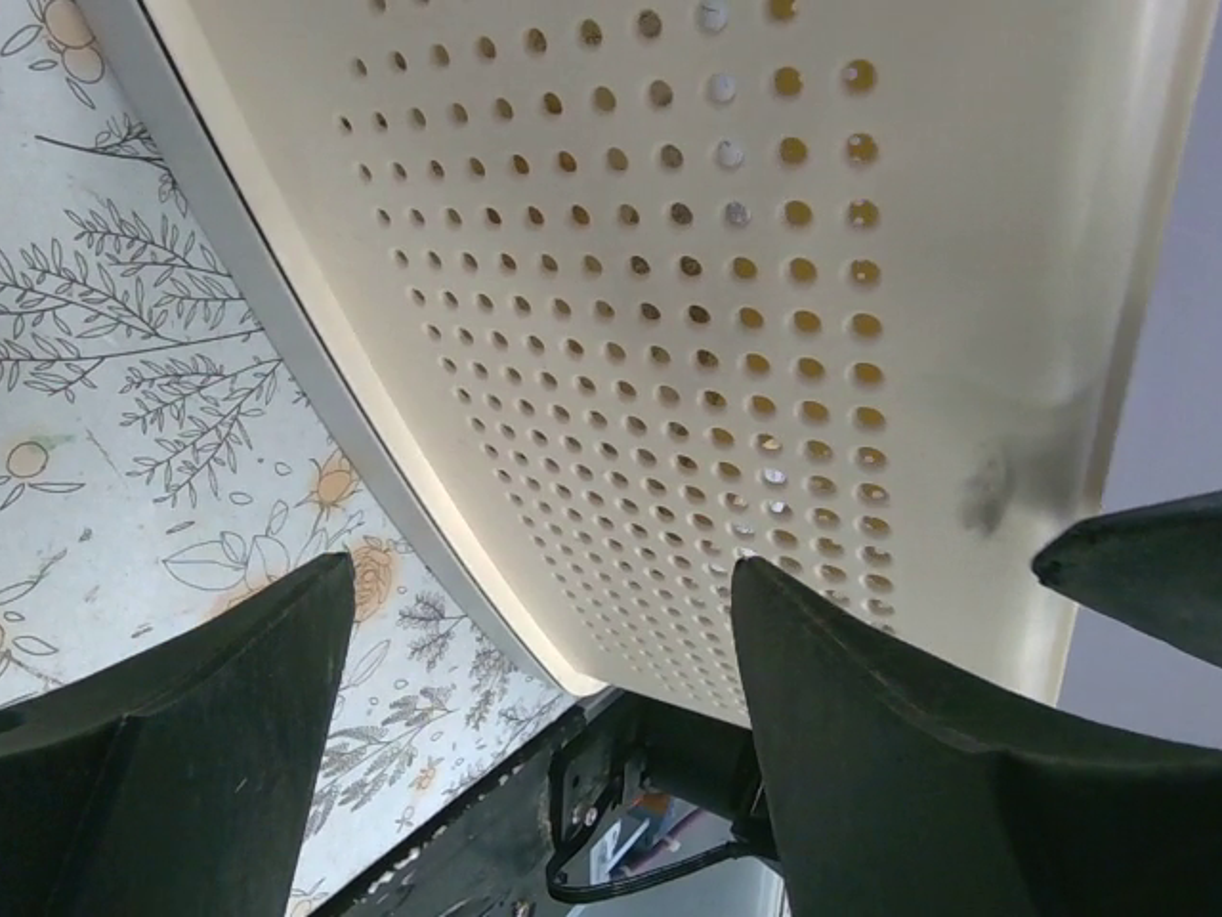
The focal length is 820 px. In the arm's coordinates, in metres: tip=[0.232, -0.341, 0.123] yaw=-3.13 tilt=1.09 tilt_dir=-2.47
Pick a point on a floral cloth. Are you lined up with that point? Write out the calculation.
Floral cloth: at (48, 469)
Where the gripper would land if it went straight down: (175, 466)
Error right in the image ≈ -0.030 m
Error up in the image ≈ 0.007 m
Image right, in the arm's axes = (cos(yaw), sin(yaw)) = (cos(-3.13), sin(-3.13)) = (-1.000, -0.012)
Image up, in the arm's axes = (-sin(yaw), cos(yaw)) = (0.012, -1.000)
Move = error right * image right + error up * image up = -0.030 * (-1.000, -0.012) + 0.007 * (0.012, -1.000) = (0.030, -0.007) m
Target = tip + move = (0.232, -0.341) + (0.030, -0.007) = (0.262, -0.348) m
Length of the move = sqrt(0.030^2 + (-0.007)^2) = 0.031 m
Lined up (within 0.02 m)? 0.031 >= 0.02, so no
